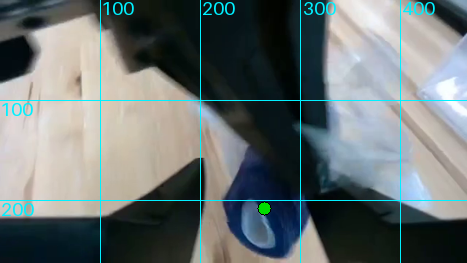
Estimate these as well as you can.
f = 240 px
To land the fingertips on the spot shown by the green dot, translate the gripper 0 cm right, 0 cm down and 2 cm back.
